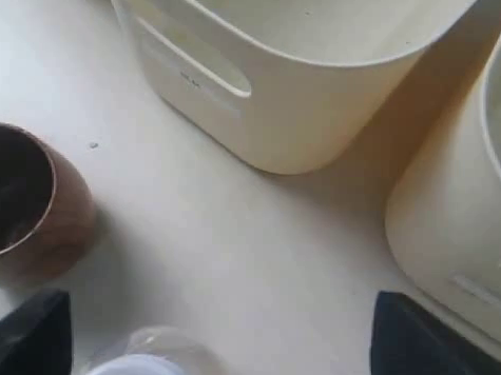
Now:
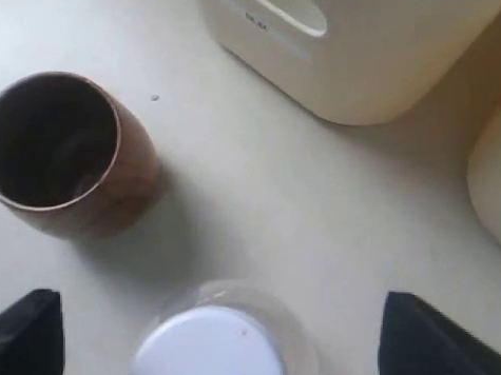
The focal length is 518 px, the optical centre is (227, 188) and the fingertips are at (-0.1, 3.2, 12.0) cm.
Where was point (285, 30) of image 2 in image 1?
[215, 89]
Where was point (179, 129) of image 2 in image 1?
[117, 175]
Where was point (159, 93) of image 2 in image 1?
[98, 141]
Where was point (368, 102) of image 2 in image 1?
[294, 155]
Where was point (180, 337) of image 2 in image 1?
out of view
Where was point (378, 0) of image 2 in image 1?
[293, 71]
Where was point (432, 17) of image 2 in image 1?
[342, 87]
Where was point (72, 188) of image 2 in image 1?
[5, 236]
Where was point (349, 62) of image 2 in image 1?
[274, 120]
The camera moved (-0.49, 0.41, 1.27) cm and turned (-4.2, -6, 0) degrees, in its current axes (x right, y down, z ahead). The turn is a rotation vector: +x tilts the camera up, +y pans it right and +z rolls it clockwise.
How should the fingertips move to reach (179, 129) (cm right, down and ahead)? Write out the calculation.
Match in image 1: (117, 175)
Lens distortion: small
With the camera's turn undone = (117, 175) rotated by (4.2, 6, 0) degrees = (172, 137)
Disparity in y = 137 - 129 = 8 px, too small to triangulate
Estimated depth ≈ 30.3 cm
Right of the camera = (x - centre x) · depth / focal length = (179 - 227) · 30.3 / 518 = -2.8 cm
Down from the camera = (y - centre y) · depth / focal length = (129 - 188) · 30.3 / 518 = -3.5 cm
From the fingertips = (right, down, depth) - fingertips = (-2.8, -3.5, 30.3) - (-0.1, 3.2, 12.0) = (-2.7, -6.7, 18.3) cm
Is that point where the fingertips would close? no
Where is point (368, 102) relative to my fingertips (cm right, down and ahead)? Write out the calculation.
Match in image 1: (294, 155)
Lens distortion: small
With the camera's turn undone = (294, 155) rotated by (4.2, 6, 0) degrees = (351, 116)
Disparity in x = 351 - 368 = -17 px
Pixels from centre = 351 - 227 = 124 px
Depth = (focal length · move right - pixels from centre · move ahead) / disparity = (518 · (-0.49) - 124 · 1.27) / (-17) = (-253.82 - 157.48) / (-17) = -411.3 / (-17) = 24.2 cm
Right of the camera = (x - centre x) · depth / focal length = (368 - 227) · 24.2 / 518 = 6.6 cm
Down from the camera = (y - centre y) · depth / focal length = (102 - 188) · 24.2 / 518 = -4.0 cm
From the fingertips = (right, down, depth) - fingertips = (6.6, -4.0, 24.2) - (-0.1, 3.2, 12.0) = (6.7, -7.2, 12.2) cm
Is that point where the fingertips would close? no
